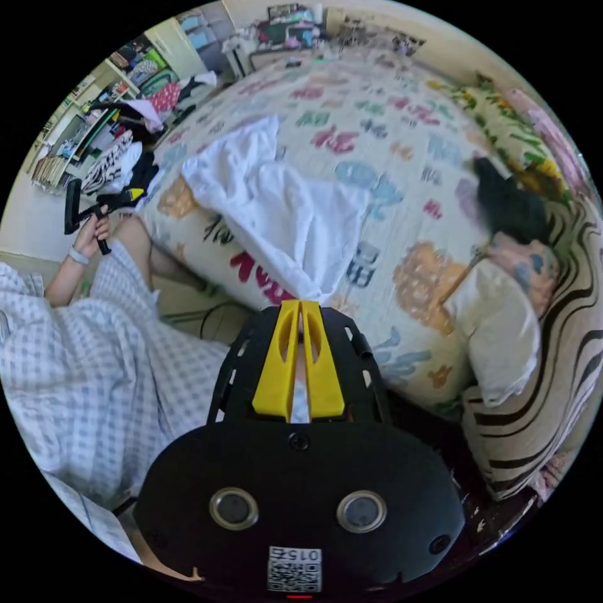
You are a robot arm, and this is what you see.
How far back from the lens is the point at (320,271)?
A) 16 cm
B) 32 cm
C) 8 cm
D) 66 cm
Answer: B
